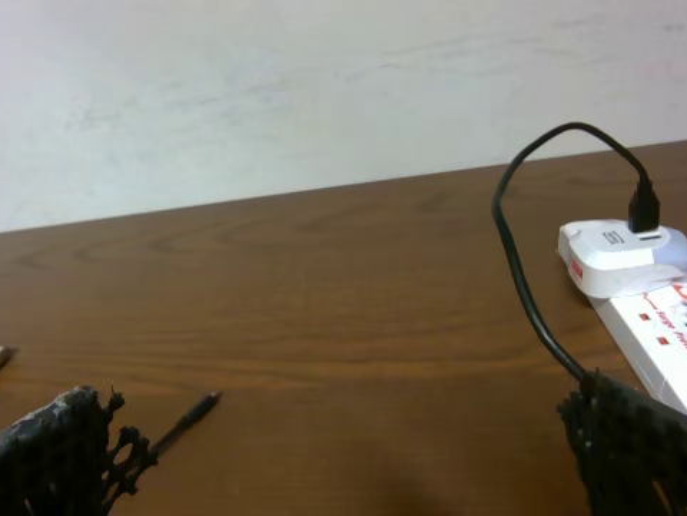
The side of the gripper that the glossy white adapter at (617, 250) is on is the right.
In the pointing direction, the distance still to close between the jaws and the glossy white adapter at (617, 250) is 8.3 inches.
